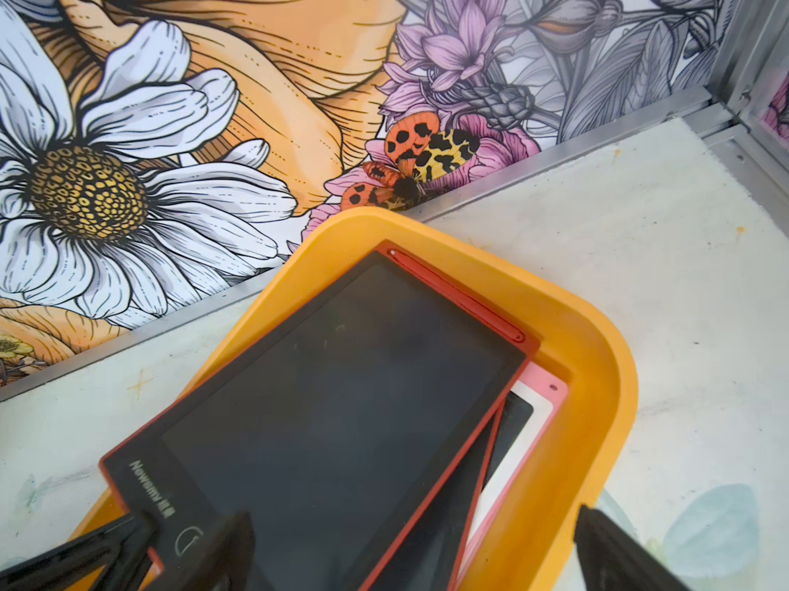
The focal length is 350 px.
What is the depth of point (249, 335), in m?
0.273
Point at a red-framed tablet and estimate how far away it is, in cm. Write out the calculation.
Pixel: (324, 435)
Edges: (228, 363), (426, 506)
Span in pixels = sqrt((426 - 228)^2 + (506 - 363)^2) = 244 px
True span ≈ 15.1 cm
Depth = focal length * true span / span in pixels = 350 * 15.1 / 244 = 21.7 cm
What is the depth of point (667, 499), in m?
0.209
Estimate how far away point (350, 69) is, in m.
0.265
